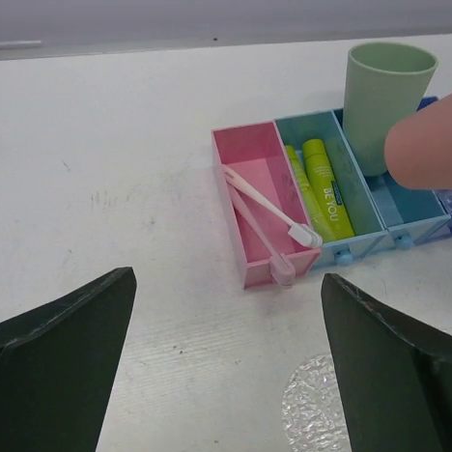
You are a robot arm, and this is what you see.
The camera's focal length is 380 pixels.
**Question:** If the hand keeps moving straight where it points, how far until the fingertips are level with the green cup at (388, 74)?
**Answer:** 260 millimetres

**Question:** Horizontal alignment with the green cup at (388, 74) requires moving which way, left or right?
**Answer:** right

